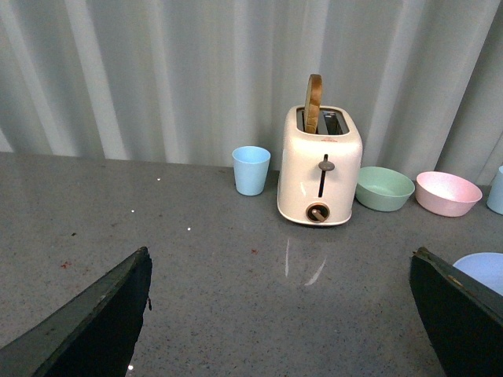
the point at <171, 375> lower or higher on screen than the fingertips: lower
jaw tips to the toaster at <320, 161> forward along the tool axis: 37 cm
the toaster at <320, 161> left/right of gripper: right
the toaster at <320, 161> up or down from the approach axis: down
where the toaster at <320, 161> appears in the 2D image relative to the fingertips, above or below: above
